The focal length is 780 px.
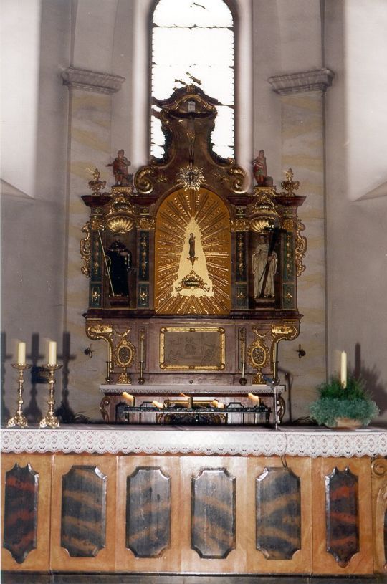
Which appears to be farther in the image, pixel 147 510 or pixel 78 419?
pixel 78 419

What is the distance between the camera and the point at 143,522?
19.5 feet

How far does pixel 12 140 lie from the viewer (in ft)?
32.6

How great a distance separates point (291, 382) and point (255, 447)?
509 cm

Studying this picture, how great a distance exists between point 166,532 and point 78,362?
5240mm

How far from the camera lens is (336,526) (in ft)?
19.4

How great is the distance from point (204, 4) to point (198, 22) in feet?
1.05

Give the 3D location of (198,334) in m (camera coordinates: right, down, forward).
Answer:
(0.07, 0.57, 10.54)

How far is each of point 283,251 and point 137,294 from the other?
2.11 m

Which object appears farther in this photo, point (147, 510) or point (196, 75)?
point (196, 75)

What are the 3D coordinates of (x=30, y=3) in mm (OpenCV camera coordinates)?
(-2192, -3882, 10484)

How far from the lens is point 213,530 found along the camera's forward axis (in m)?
5.93

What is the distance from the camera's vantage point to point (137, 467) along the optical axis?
603cm

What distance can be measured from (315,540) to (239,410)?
4.24 ft

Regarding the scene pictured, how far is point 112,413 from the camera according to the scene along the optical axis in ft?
33.5

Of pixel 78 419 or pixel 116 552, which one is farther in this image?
pixel 78 419

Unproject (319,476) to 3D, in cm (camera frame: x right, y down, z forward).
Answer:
(96, 141, 597)

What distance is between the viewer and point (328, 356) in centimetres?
1098

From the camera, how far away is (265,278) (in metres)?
10.6

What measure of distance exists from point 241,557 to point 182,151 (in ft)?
20.9

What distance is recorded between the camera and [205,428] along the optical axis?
20.5 ft
